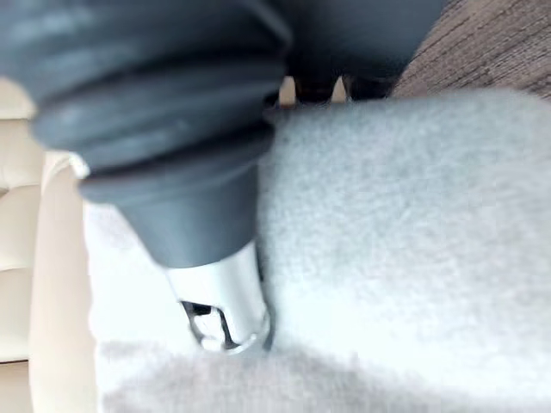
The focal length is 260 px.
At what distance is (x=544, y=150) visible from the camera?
0.069 meters

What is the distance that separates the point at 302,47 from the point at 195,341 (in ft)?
0.288

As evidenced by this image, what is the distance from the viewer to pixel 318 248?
0.071 metres

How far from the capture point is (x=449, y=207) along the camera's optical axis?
0.069m

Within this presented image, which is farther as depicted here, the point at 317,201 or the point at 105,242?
the point at 105,242

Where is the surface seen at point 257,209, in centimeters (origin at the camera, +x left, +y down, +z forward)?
(0.3, -0.2, 7.4)

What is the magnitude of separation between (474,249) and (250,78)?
2.63 inches

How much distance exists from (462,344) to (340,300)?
2.8 centimetres

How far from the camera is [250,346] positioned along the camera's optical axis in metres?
0.077

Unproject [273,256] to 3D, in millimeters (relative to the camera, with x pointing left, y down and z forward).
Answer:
(-1, 12, 74)

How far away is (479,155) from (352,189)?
1.43 inches

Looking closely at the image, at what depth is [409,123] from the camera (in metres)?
0.075

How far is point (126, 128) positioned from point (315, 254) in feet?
0.179

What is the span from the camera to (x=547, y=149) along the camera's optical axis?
0.068 m

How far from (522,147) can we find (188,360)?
0.117 metres

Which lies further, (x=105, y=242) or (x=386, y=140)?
(x=105, y=242)

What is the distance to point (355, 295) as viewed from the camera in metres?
0.067

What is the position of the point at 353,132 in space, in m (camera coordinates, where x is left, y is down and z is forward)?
(-0.025, -0.025, 0.076)

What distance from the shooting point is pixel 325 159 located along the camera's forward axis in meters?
0.076

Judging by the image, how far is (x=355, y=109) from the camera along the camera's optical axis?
0.252 ft
